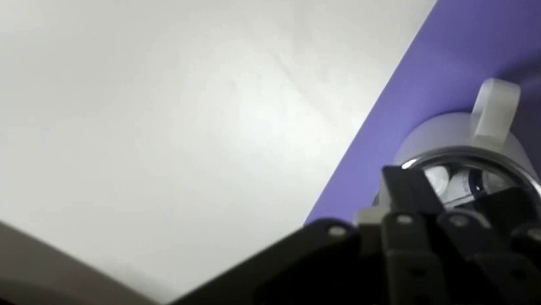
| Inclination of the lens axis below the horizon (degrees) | 64° |
